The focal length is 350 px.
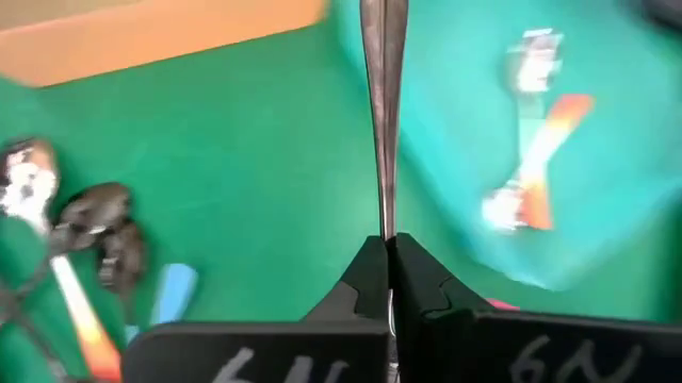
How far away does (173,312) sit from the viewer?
0.754 feet

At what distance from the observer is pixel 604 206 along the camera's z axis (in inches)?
11.89

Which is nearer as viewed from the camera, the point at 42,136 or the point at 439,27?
the point at 42,136

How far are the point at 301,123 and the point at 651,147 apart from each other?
32.2 cm

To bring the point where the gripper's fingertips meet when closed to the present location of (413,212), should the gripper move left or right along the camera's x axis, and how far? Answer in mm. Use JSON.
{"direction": "right", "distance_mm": 45}

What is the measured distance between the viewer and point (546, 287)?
28.5cm

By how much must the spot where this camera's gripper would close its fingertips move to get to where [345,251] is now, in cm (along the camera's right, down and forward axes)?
(-1.0, 2.7, 15.7)

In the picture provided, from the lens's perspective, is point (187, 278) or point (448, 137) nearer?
point (187, 278)

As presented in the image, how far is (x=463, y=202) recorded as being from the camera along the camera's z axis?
283 mm

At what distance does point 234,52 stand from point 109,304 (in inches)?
8.20

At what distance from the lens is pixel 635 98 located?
12.69 inches

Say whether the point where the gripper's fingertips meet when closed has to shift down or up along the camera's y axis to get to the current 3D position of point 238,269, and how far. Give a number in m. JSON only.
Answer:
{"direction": "down", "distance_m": 0.038}

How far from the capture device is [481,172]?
291 mm

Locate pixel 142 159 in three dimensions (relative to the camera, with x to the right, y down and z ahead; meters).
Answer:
(-0.151, -0.025, 0.254)

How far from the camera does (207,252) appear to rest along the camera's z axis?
9.91 inches

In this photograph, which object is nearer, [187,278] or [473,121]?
[187,278]

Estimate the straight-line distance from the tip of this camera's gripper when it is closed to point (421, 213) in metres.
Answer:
0.178

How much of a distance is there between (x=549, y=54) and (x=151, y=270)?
1.210 ft

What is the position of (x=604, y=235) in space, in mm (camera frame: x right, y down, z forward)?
(228, 37, 299)

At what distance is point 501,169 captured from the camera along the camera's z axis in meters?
0.294

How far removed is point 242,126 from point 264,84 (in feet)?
0.128

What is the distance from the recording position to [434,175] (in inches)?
11.15

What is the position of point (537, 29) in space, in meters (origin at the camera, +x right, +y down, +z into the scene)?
(0.180, -0.153, 0.319)

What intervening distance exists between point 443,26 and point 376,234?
0.196 metres

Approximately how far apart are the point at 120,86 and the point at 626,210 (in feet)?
1.431
